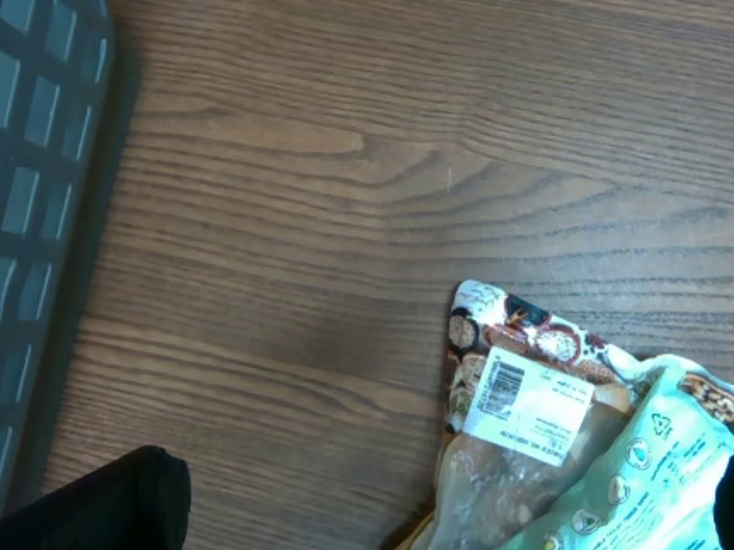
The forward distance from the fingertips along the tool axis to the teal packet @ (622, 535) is 8.4 centimeters.
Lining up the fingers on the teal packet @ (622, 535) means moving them 7.2 centimeters right and 11.6 centimeters down.
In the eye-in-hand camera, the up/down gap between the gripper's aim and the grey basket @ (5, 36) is 6.6 centimeters up.
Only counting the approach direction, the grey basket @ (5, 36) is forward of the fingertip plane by 13.6 centimeters.
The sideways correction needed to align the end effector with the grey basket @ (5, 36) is 15.2 centimeters left.
